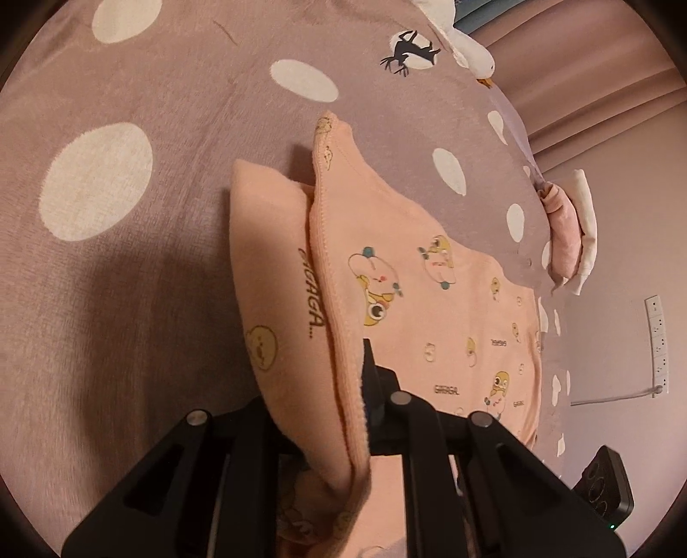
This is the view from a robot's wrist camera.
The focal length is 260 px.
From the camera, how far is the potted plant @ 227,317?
I can't tell, because I don't see any potted plant.

Compute the norm of the vector from the garment @ 335,300 to the surface at 459,451.
Approximately 6.7 cm

